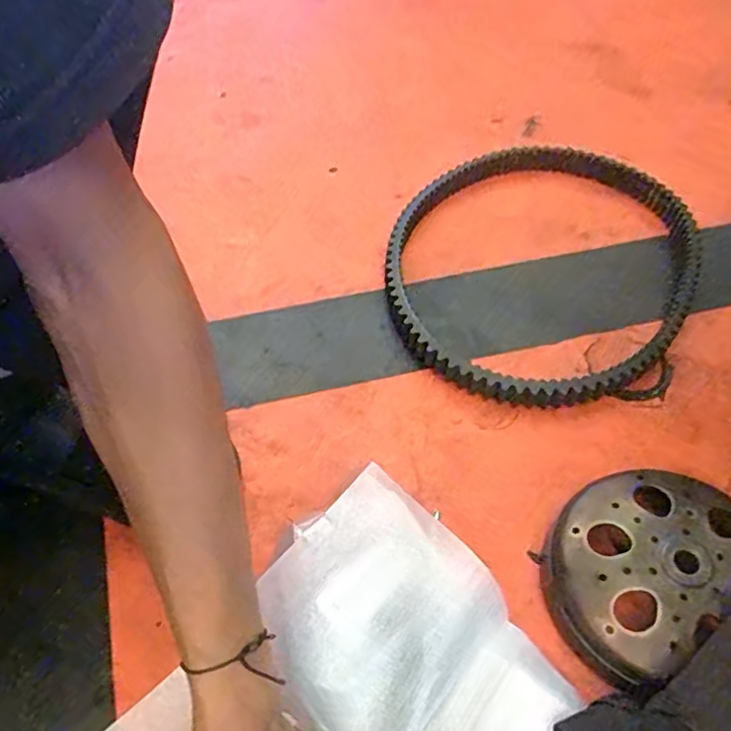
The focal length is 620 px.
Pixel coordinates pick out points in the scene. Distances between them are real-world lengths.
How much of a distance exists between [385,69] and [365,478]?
2.895 ft

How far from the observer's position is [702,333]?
0.60 metres

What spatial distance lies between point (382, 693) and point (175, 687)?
0.458ft

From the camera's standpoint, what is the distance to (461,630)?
14.65 inches

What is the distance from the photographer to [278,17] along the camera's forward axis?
3.692 ft

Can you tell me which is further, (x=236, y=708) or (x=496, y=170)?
(x=496, y=170)

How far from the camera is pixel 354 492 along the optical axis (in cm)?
40.9

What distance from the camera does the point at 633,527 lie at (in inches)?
16.49

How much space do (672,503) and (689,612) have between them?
77mm

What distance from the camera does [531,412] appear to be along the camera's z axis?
21.12 inches

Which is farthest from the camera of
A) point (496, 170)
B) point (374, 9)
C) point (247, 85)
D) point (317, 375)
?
point (374, 9)

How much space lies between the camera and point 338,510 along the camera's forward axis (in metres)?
0.40

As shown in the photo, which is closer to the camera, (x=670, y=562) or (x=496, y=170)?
(x=670, y=562)

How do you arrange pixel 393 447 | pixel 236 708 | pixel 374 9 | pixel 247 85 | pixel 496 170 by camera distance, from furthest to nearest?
pixel 374 9 → pixel 247 85 → pixel 496 170 → pixel 393 447 → pixel 236 708

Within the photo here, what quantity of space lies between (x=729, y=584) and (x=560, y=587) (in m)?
0.11

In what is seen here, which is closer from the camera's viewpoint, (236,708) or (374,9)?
(236,708)

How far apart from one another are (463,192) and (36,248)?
1.650ft

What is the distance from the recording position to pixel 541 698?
0.37 m

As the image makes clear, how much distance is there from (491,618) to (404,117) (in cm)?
82.8

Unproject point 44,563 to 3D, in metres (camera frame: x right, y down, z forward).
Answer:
(-0.239, 0.147, 0.439)

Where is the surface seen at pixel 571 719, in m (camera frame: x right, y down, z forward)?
(0.125, 0.215, 0.358)

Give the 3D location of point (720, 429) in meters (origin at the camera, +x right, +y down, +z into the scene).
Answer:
(0.304, 0.056, 0.539)

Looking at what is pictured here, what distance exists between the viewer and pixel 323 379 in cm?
56.2
